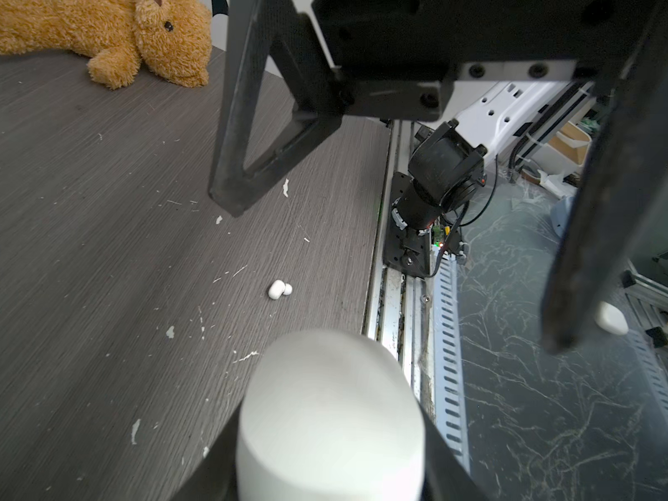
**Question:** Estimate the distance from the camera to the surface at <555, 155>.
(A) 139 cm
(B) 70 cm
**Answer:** (B)

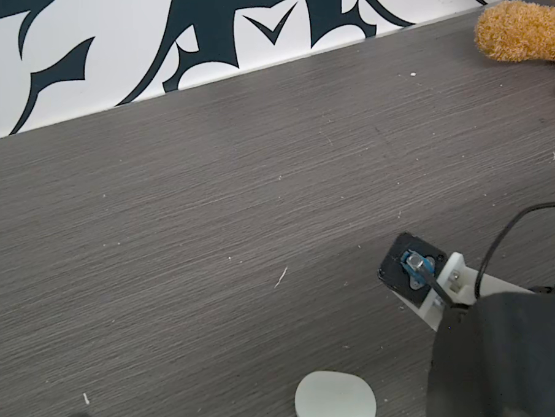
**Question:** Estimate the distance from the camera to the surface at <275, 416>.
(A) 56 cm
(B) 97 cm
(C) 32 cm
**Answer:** (C)

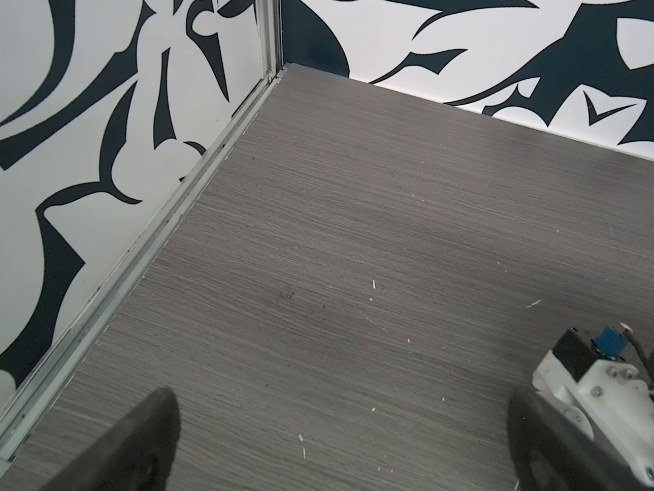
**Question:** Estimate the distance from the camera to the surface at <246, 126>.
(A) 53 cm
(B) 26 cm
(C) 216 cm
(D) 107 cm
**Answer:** (A)

